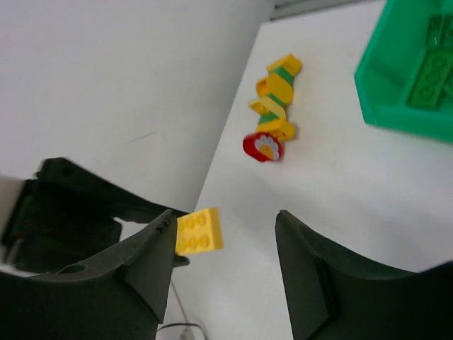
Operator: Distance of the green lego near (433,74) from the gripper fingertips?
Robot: 0.293 meters
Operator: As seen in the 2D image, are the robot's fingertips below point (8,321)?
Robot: No
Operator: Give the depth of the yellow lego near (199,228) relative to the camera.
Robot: 0.214 meters
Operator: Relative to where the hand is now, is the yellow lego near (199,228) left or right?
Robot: Left
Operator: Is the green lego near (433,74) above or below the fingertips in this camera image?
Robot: Above
